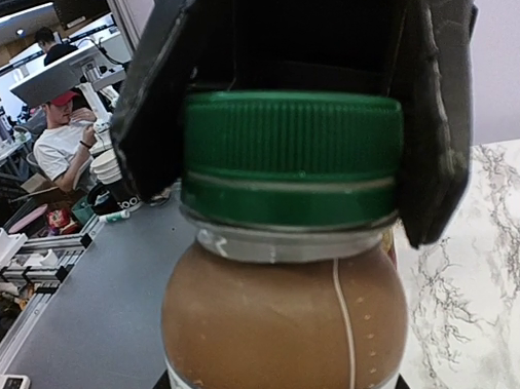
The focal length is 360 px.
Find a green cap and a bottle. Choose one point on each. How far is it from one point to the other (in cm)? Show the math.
Green cap: pixel (277, 159), depth ≈ 5.1 cm
Bottle: pixel (285, 308), depth ≈ 5.3 cm
Difference across the image ≈ 2.3 cm
Depth difference = 5.3 − 5.1 = 0.2 cm
Total distance = √(difference across the image² + depth difference²) = √(2.3² + 0.2²) = 2.3 cm
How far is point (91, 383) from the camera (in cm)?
42.3
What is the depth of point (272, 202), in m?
0.052
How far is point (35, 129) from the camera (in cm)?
223.8
